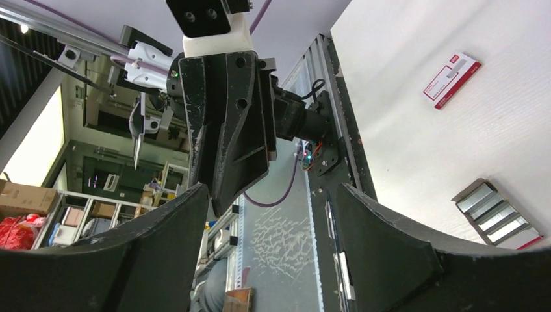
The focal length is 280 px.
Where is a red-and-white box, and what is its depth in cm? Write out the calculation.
Location: (451, 79)
Edge pixels: (440, 69), (460, 88)
Size in the image = sqrt((460 - 440)**2 + (88 - 69)**2) = 28 px
Real size ~ 3.6 cm
Distance from the camera = focal length * real size / size in the image = 280 * 3.6 / 28 = 36.0 cm
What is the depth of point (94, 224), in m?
3.239
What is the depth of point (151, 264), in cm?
7.9
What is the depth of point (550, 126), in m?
0.261
